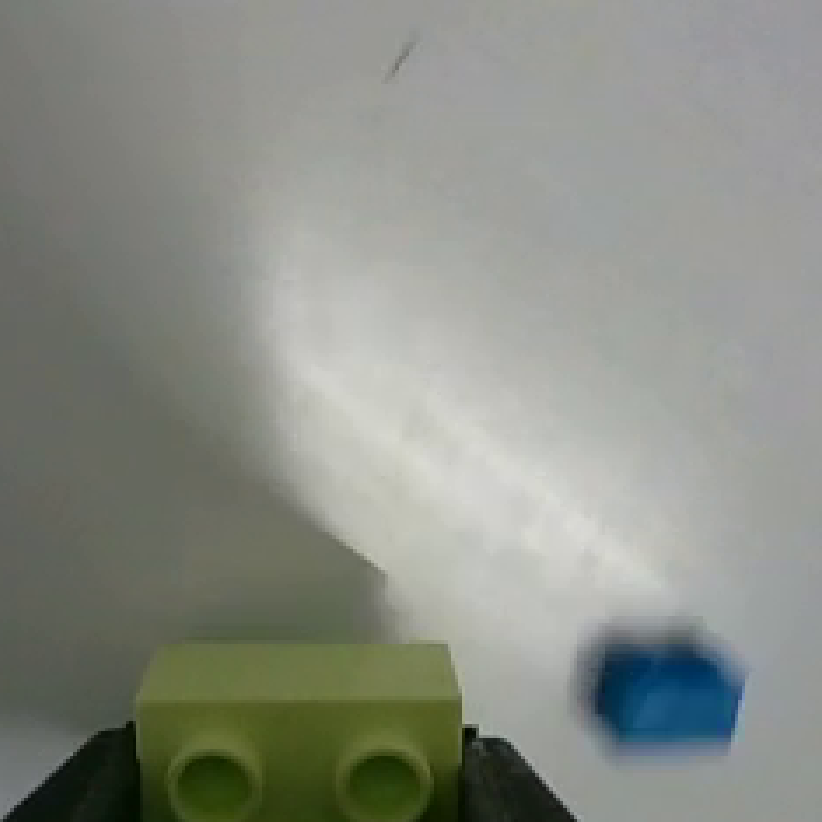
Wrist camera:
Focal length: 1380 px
If the arm on the image's right takes whichever of the two is further right, which does it take, the small blue lego at column 669, row 690 or the yellow-green lego at column 302, row 764? Answer: the small blue lego
To pass between the yellow-green lego at column 302, row 764 and the small blue lego at column 669, row 690 without going around either, which side of the small blue lego at column 669, row 690 should the fingers skim past, right or left? Answer: left
